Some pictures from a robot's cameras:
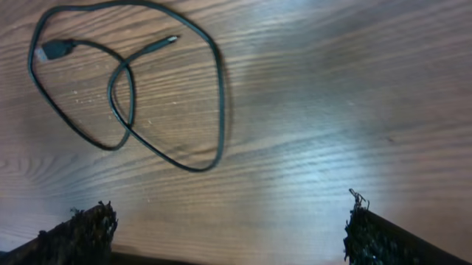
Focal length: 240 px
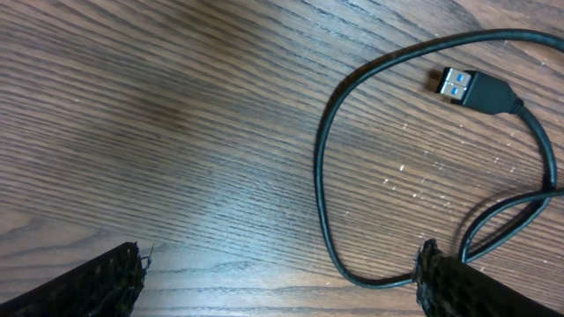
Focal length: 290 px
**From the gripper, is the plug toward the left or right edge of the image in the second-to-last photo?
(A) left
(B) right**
(A)

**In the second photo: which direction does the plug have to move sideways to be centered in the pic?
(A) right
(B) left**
(B)

